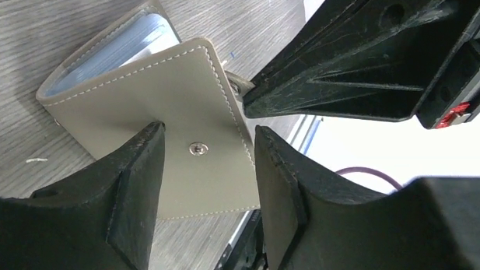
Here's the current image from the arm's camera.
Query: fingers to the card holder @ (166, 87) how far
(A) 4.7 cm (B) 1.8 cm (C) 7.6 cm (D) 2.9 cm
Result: (D)
